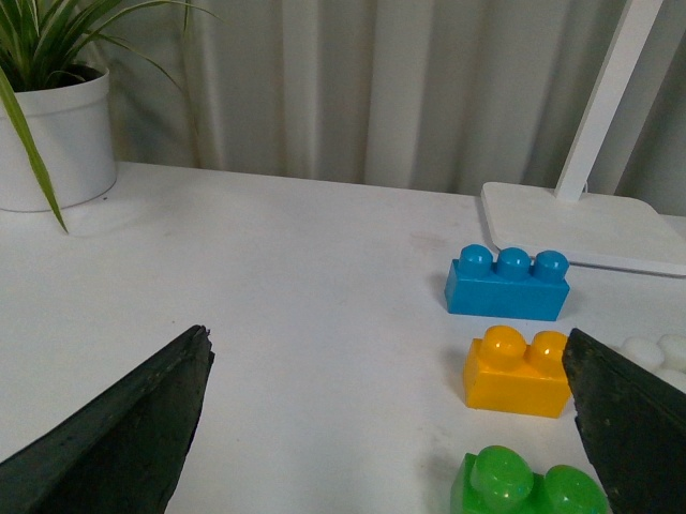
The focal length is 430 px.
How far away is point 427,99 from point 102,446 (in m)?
0.593

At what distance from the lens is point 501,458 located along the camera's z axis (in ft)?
0.665

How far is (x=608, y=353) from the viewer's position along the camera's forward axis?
89 mm

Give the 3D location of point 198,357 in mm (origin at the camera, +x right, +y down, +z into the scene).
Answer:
(-31, 20, 92)

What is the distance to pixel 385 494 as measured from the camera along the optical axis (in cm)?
24.1

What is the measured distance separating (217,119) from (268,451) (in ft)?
1.627

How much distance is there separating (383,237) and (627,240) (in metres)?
0.271

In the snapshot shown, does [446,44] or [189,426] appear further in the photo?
[446,44]

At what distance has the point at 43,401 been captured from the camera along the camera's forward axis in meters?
0.284

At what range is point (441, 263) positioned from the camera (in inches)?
17.43

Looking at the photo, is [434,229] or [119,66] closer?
[434,229]

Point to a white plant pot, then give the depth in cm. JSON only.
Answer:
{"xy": [54, 139], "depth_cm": 43.5}

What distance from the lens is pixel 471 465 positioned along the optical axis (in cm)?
21.8

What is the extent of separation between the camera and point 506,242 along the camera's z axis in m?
0.452

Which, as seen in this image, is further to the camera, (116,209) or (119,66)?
(119,66)

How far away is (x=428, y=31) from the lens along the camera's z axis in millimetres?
526

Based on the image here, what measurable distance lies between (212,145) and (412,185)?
0.306 metres

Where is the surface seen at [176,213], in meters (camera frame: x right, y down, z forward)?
(-0.195, -0.058, 0.501)
